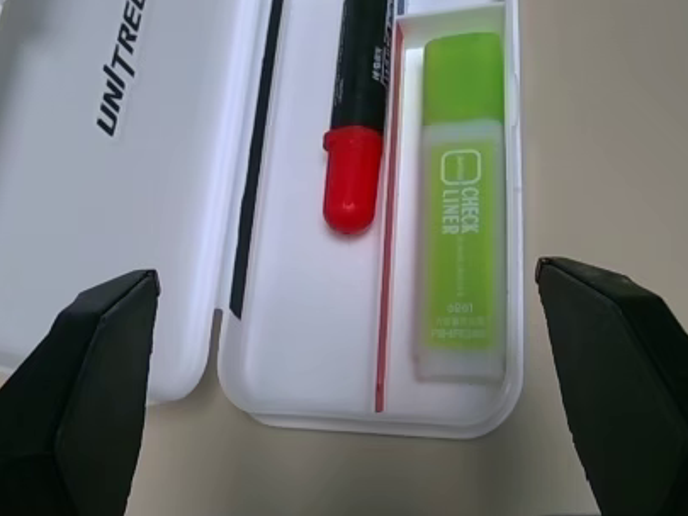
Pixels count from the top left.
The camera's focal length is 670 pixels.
[INFO] viewer distance to point (675,299): 0.191 metres.
[INFO] nearer item, point (425,423) vs point (471,4): Point (425,423).
[INFO] measured distance point (675,299) to point (471,4): 0.121 metres.
[INFO] estimated depth of point (642,364): 0.087 metres.
[INFO] estimated depth of point (16,90): 0.167 metres.
[INFO] camera-to-point (342,36) distance: 0.236 metres.
[INFO] straight-line distance point (642,364) to point (342,36): 0.178 metres.
[INFO] estimated depth of point (243,134): 0.230 metres.
